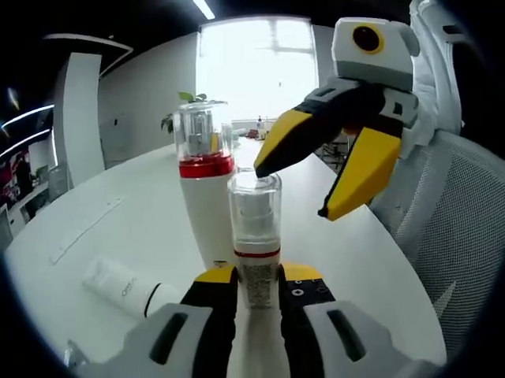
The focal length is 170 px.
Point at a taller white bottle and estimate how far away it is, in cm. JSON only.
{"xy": [202, 124], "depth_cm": 9.5}
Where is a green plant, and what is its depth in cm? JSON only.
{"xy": [167, 122], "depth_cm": 76.3}
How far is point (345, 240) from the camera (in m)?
0.20
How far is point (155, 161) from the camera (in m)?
0.75
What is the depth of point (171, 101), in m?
2.04
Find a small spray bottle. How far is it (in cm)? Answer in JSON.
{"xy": [255, 197], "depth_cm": 7.7}
